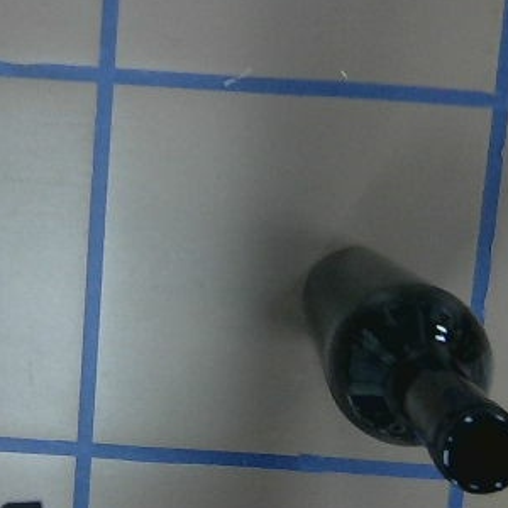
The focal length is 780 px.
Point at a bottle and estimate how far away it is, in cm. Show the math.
Location: (407, 353)
Edge pixels: (376, 438), (457, 301)
Size in the image = √((457 − 376)² + (438 − 301)²) = 159 px
Actual size ≈ 6.9 cm
Depth = focal length × actual size ÷ size in the image = 780 × 6.9 ÷ 159 = 33.8 cm
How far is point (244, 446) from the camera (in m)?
0.504
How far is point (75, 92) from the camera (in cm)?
47.9
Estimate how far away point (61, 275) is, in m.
0.492
